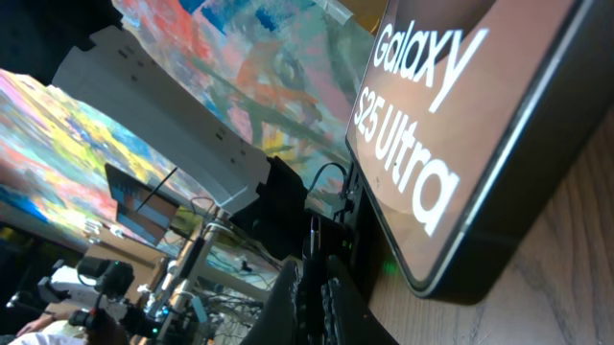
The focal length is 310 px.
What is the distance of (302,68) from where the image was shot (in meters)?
0.916

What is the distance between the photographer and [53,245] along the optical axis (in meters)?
4.209

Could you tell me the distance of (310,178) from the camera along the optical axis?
54.70 inches

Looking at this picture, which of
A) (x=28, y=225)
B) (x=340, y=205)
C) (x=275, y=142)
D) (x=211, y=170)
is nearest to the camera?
(x=211, y=170)

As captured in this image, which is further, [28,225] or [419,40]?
[28,225]

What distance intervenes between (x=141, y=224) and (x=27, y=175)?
5.069ft

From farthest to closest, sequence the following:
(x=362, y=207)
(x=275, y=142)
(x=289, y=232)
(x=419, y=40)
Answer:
(x=275, y=142)
(x=362, y=207)
(x=289, y=232)
(x=419, y=40)

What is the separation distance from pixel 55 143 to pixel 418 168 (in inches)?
101.59

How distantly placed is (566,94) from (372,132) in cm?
5.3

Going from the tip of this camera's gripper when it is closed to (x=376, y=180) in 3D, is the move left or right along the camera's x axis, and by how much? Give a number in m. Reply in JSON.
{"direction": "right", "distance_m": 0.017}

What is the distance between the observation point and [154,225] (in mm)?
2134

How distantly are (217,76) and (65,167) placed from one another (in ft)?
6.509

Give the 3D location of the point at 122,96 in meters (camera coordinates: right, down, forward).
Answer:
(-0.151, -0.062, 0.257)

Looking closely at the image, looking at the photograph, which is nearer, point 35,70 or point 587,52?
point 587,52

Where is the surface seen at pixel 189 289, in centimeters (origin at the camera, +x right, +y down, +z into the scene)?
(-54.3, 56.4, 146.8)

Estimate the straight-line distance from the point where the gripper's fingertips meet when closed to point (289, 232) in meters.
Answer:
0.256

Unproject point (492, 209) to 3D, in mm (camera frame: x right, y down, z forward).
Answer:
(22, 4, 35)

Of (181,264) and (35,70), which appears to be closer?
(35,70)

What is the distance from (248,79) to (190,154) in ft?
2.571

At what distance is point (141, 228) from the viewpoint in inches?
89.55

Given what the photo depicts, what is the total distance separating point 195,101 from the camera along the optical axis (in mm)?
304

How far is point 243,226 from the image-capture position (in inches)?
12.89

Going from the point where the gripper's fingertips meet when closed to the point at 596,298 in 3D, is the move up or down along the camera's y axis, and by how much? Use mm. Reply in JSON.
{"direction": "down", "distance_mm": 40}

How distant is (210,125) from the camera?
307 millimetres

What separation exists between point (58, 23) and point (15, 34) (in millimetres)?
27

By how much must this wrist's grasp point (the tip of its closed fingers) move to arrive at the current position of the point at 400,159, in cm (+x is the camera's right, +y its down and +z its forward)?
(1.9, -3.7, -3.4)

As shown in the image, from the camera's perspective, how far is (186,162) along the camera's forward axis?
298mm
